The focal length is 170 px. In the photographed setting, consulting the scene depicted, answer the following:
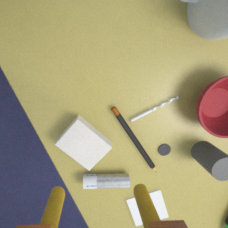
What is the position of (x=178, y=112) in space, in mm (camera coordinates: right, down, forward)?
(91, -2, 260)

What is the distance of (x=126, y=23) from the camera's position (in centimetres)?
22.0

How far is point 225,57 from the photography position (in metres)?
0.24

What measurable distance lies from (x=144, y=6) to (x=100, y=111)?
0.470 feet

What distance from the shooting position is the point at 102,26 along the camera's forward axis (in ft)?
0.71

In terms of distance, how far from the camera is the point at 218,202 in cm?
31.0

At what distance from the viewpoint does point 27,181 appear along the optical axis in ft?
3.51

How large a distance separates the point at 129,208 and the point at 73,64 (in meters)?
0.25

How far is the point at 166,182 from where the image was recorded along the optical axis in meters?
0.29

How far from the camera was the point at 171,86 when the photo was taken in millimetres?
248

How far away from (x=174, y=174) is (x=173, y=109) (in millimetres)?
107

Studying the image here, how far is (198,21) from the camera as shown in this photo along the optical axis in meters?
0.21

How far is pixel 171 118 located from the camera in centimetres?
26.1

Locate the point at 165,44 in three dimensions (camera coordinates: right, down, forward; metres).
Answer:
(0.065, -0.090, 0.233)

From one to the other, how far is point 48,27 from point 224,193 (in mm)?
367

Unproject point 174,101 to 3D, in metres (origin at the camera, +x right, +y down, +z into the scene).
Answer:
(0.083, -0.017, 0.254)
